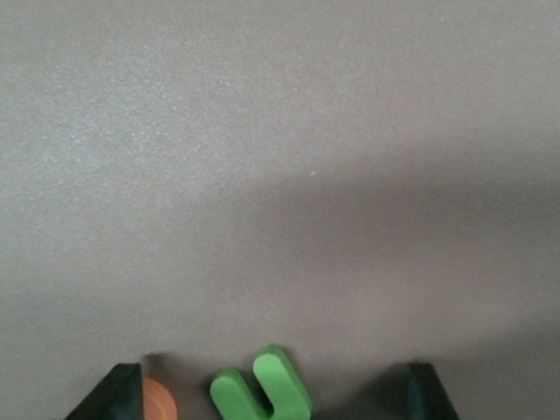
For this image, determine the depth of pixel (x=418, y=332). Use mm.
approx. 148 mm
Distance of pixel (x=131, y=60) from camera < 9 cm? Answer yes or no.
no
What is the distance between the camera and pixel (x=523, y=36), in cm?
approx. 13.7 cm
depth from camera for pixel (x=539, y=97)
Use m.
approx. 0.138 m
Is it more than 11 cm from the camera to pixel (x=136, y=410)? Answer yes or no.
yes
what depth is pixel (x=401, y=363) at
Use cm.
approx. 15.0 cm
